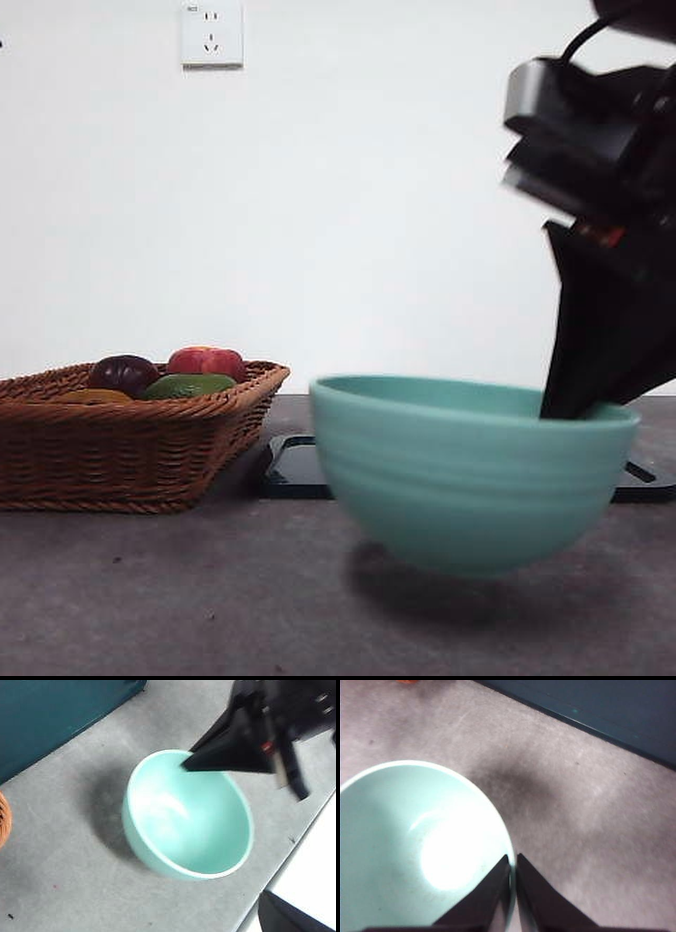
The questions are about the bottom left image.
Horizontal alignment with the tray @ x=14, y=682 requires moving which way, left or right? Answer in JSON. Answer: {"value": "left"}
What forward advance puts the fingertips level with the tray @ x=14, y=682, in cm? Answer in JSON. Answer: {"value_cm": 34}
